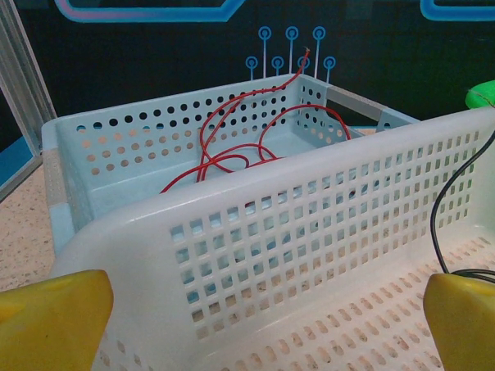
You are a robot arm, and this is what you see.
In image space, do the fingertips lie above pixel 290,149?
no

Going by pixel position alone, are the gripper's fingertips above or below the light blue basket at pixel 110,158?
below

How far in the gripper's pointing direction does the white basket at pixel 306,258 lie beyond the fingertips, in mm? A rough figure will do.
91 millimeters

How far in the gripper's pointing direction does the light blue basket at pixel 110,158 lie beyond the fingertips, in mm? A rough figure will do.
238 millimeters

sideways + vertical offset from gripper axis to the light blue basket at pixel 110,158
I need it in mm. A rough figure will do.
left: 167 millimeters, down: 66 millimeters

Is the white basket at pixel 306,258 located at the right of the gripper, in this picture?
yes

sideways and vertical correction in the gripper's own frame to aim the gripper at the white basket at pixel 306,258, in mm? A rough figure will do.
right: 26 millimeters, down: 69 millimeters

